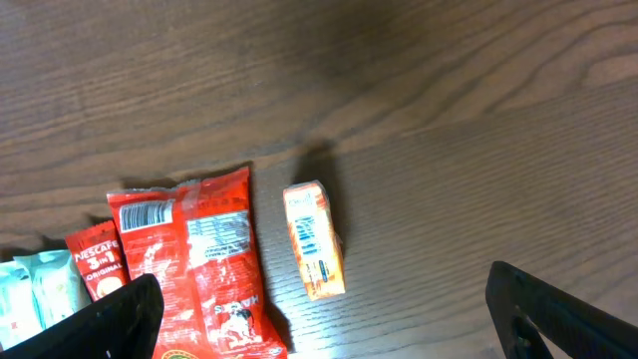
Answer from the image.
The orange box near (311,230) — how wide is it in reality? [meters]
~0.028 meters.

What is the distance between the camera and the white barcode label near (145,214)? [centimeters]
~23.5 centimeters.

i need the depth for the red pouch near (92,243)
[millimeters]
~241 millimeters.

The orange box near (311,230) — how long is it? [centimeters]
~7.7 centimeters.

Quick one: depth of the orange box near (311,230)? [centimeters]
~20.8 centimeters.

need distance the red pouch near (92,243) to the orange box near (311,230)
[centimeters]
~17.0 centimeters.

